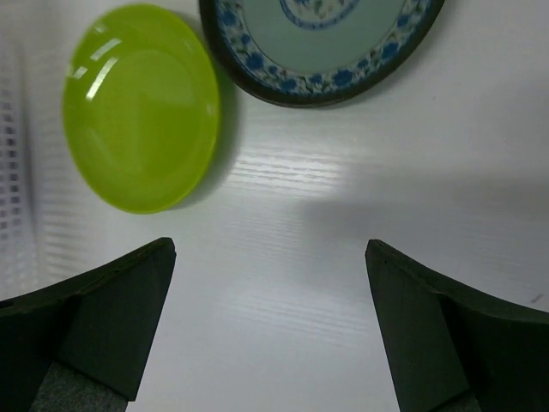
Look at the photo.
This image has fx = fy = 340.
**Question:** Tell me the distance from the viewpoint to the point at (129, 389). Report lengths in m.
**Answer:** Somewhere near 0.11m.

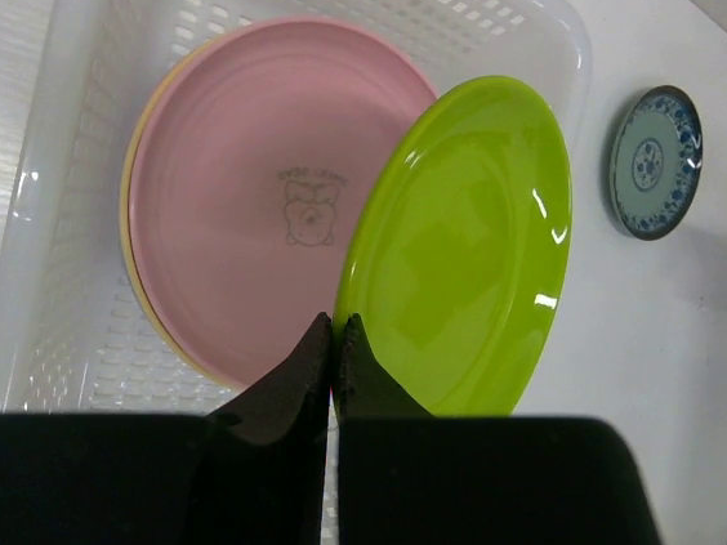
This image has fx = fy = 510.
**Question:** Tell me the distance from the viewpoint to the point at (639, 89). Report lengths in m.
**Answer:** Somewhere near 0.48m.

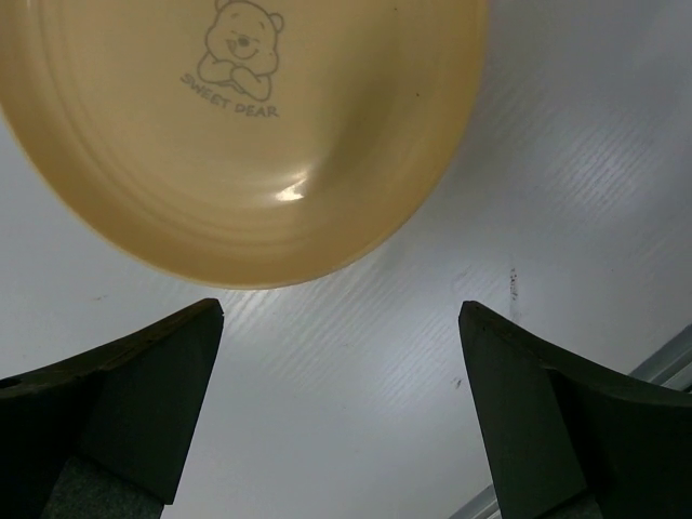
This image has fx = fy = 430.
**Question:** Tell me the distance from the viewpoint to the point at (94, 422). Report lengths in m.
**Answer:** Somewhere near 0.08m.

